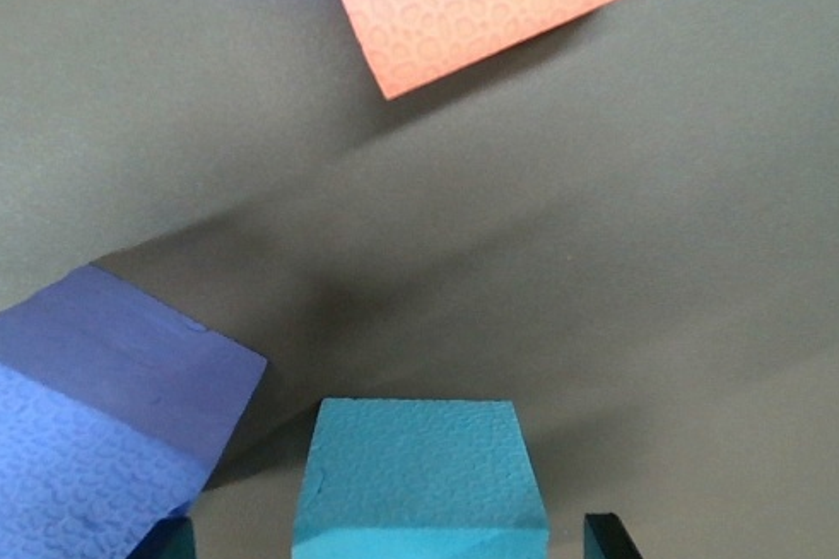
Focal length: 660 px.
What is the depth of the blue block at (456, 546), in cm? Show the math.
Actual size: about 5.6 cm
Edges: (294, 546), (545, 546)
Apparent size = 545 - 294 = 251 px
Distance from the camera = focal length * actual size / apparent size = 660 * 5.6 / 251 = 14.7 cm
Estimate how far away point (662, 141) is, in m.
0.177
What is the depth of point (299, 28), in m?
0.166
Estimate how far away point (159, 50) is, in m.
0.167
